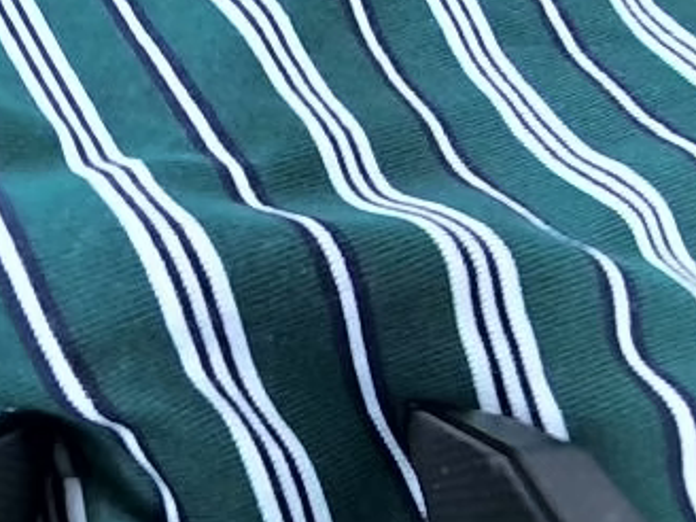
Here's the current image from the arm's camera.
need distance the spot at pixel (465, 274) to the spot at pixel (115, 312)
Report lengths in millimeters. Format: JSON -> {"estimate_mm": 52}
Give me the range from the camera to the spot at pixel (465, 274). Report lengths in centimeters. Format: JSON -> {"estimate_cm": 10.2}
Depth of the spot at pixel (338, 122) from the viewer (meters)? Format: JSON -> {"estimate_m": 0.128}
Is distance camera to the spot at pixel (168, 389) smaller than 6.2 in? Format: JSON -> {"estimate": true}
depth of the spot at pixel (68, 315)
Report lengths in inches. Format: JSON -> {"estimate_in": 3.3}
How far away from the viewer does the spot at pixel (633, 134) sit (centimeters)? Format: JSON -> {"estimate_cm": 14.9}
